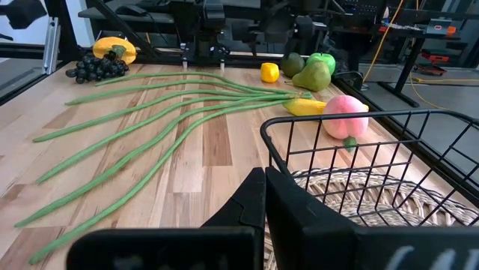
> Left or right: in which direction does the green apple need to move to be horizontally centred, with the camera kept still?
Left
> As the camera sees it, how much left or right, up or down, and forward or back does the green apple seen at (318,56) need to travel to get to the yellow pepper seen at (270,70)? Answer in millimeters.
135 mm left, 46 mm down and 31 mm back
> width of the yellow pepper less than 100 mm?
Yes
